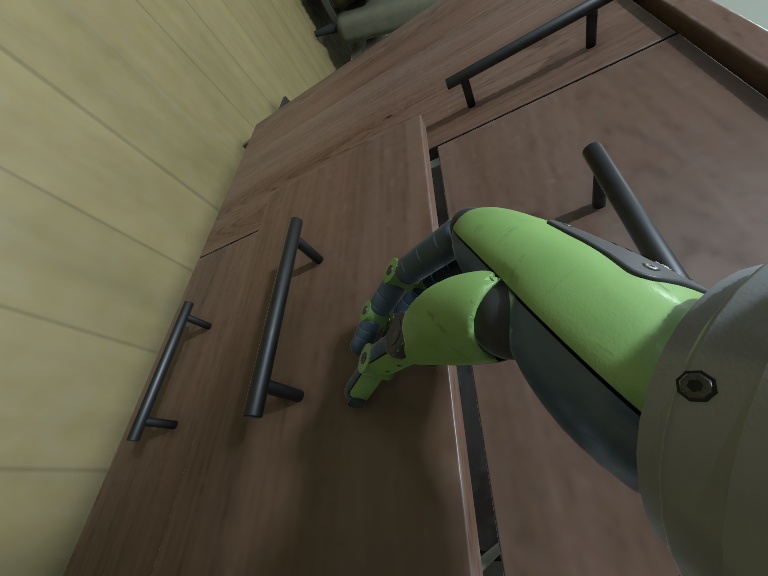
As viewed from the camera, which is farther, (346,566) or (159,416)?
(159,416)

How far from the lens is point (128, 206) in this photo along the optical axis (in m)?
0.542

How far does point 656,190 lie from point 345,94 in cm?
56.5

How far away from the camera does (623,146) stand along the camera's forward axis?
0.244 m

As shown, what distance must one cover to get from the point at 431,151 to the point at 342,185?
0.126 metres

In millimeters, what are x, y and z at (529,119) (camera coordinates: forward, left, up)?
(311, -152, 176)

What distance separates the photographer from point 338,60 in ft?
5.588

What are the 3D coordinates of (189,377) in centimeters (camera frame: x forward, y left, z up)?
(38.7, 25.3, -11.6)

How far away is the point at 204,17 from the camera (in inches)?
32.97

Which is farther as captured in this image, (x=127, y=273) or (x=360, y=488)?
(x=127, y=273)

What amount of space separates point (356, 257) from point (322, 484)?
0.562 ft

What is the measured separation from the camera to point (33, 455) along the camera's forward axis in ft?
1.224

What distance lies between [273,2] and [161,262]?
128.2cm

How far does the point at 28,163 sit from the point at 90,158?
8.3 centimetres

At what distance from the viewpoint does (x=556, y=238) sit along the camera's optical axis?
0.253 ft

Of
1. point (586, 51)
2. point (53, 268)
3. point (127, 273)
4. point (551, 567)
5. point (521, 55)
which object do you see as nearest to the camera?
point (551, 567)

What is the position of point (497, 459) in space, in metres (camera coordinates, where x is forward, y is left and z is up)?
(0.184, -0.070, -0.106)

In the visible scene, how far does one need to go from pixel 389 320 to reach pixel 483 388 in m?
0.083

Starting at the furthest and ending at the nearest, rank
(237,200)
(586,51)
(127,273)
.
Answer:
(237,200)
(127,273)
(586,51)

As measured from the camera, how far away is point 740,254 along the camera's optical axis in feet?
0.572

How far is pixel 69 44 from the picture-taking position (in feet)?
1.720

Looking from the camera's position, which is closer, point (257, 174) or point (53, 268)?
point (53, 268)

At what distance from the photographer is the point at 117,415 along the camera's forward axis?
1.489 feet
